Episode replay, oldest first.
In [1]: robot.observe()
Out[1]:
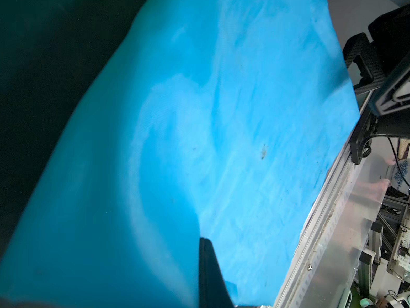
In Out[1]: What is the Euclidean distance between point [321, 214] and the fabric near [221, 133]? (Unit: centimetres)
About 28.5 cm apart.
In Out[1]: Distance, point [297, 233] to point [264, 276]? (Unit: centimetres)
It's about 6.1 cm.
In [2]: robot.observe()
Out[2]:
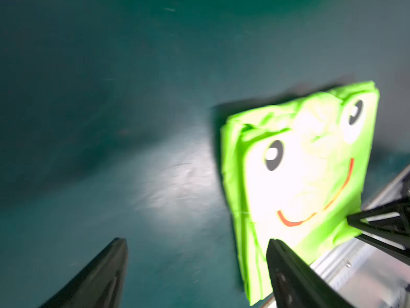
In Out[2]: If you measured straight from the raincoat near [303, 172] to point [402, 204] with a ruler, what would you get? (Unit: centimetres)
I get 17.1 cm.
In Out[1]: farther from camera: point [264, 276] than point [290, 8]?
yes
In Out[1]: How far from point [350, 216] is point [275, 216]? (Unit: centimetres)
I'd say 37.4 cm.
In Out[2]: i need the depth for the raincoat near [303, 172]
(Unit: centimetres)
The raincoat near [303, 172] sits about 19.4 cm away.
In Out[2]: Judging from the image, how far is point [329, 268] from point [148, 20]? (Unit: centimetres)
roughly 45.1 cm
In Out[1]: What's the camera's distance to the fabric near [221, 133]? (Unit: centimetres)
Roughly 9.9 cm from the viewpoint.
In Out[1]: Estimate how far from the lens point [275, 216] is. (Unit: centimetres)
Roughly 16.9 cm.
